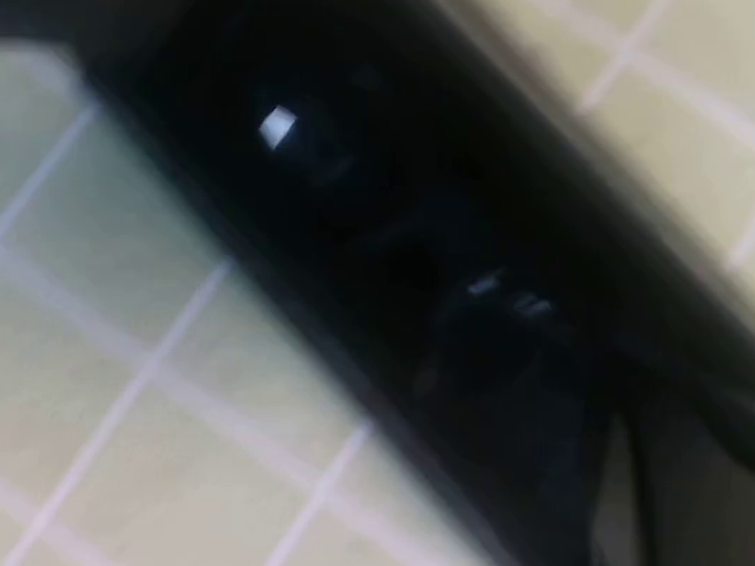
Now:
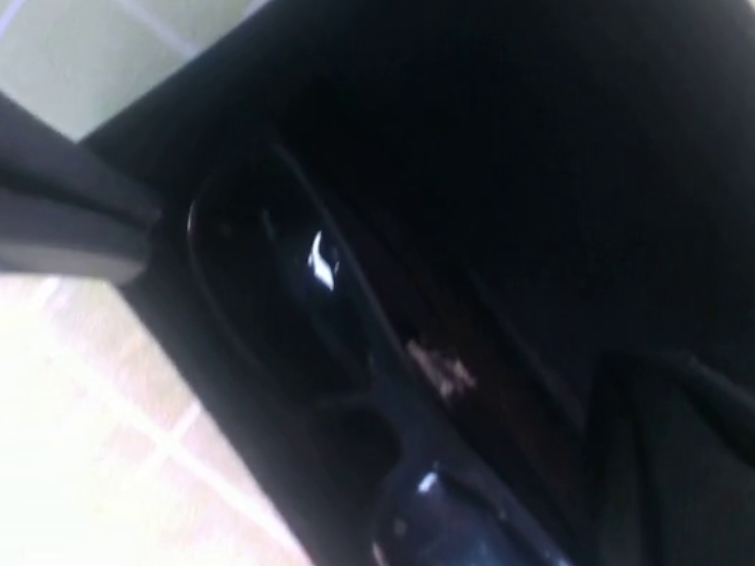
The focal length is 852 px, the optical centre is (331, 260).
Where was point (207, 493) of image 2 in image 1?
[197, 416]
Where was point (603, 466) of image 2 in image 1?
on the gripper
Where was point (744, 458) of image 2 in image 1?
on the gripper
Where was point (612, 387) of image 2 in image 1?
on the gripper
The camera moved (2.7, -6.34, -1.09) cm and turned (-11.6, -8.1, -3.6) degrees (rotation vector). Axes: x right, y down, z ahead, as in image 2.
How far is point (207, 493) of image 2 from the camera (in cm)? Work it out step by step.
Same point in image 1: (197, 416)
Lens distortion: small
Corrected for the turn = (197, 416) rotated by (11.6, 8.1, 3.6) degrees = (316, 236)
Disparity in y = 236 - 493 = -257 px
Pixels from centre = 236 - 260 = -24 px
Depth = (focal length * move down - pixels from centre * move ahead) / disparity = (852 * (-6.34) - (-24) * (-1.09)) / (-257) = (-5401.68 - 26.16) / (-257) = -5427.84 / (-257) = 21.1 cm
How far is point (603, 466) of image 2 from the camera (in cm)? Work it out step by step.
Same point in image 1: it moves with the camera, so can't triangulate
Depth by eye: about 11.3 cm
